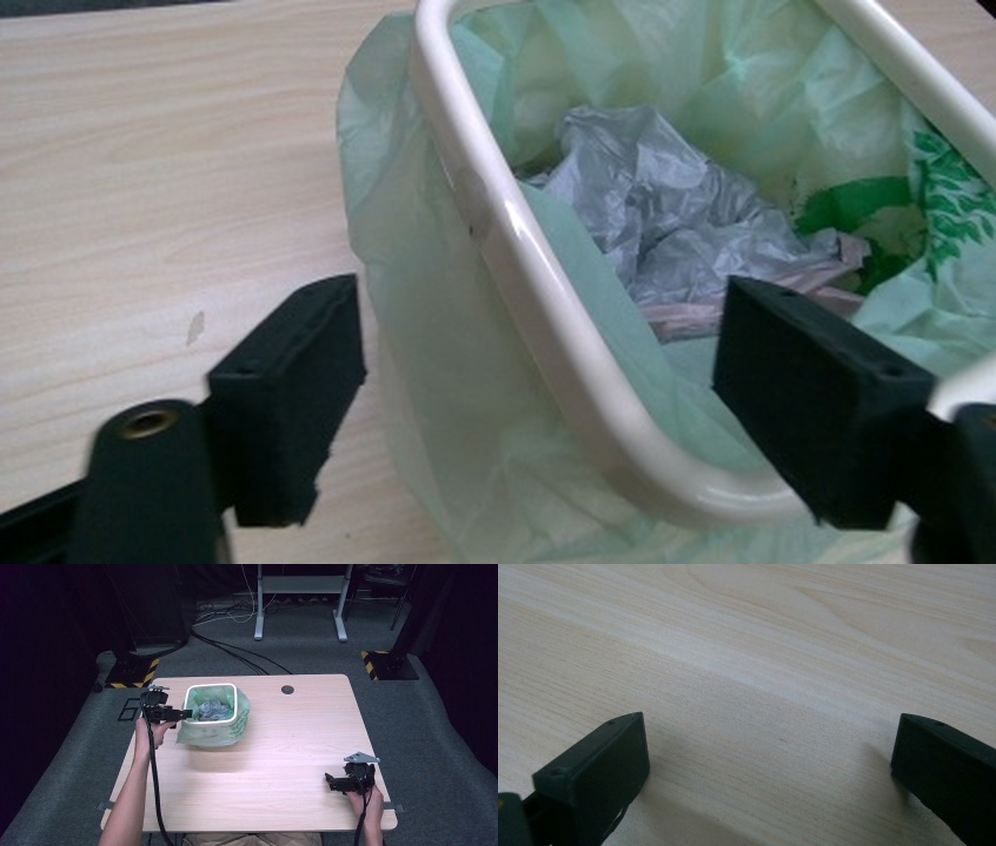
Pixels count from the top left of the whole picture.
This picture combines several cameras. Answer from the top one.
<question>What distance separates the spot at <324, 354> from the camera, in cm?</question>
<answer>8.0 centimeters.</answer>
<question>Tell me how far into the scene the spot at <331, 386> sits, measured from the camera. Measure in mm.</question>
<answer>83 millimeters.</answer>
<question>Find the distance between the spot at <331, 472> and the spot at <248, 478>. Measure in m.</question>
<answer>0.164 meters.</answer>
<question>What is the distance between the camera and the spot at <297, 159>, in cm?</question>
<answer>28.1 centimeters.</answer>
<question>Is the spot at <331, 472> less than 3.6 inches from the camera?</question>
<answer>Nope.</answer>
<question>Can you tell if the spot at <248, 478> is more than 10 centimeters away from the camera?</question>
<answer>Nope.</answer>
